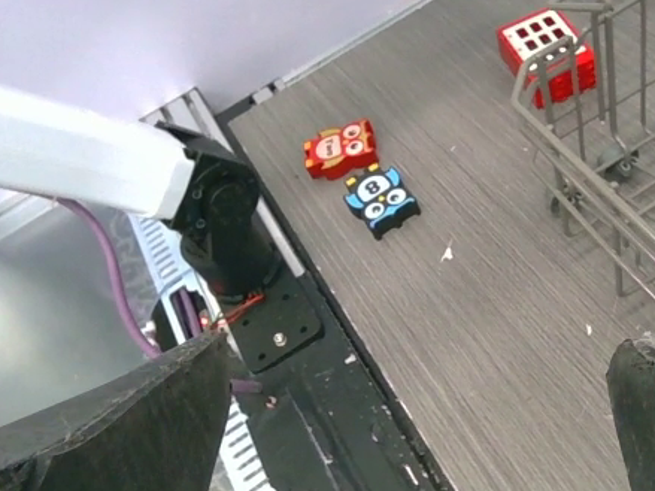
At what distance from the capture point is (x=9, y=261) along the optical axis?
75.2 cm

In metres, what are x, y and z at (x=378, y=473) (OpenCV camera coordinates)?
(0.037, 0.162, 0.452)

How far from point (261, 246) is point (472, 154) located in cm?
21.0

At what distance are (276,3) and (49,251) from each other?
0.377 m

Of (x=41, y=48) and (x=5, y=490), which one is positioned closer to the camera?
(x=5, y=490)

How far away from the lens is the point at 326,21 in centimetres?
82.6

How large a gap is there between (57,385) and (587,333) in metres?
0.467

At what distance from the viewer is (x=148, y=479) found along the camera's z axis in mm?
111

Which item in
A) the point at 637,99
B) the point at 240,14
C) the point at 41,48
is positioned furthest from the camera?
the point at 240,14

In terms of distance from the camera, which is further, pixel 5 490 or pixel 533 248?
pixel 533 248

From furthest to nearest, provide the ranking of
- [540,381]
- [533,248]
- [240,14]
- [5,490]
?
[240,14] > [533,248] > [540,381] > [5,490]

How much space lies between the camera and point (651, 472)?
112mm

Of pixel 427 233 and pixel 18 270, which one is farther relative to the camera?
pixel 18 270

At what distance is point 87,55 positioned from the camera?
0.751m

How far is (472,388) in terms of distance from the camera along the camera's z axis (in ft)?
1.513

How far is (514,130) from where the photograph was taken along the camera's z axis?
0.591 m

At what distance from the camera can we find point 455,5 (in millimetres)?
734

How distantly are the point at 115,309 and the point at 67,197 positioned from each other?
0.729 ft

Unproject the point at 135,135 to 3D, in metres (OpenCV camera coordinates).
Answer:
(-0.125, -0.073, 0.459)

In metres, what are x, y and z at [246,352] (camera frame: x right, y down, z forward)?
(-0.064, 0.090, 0.549)

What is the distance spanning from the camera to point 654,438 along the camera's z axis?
0.362 feet

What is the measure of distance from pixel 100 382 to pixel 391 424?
0.279 meters

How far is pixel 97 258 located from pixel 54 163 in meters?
0.286
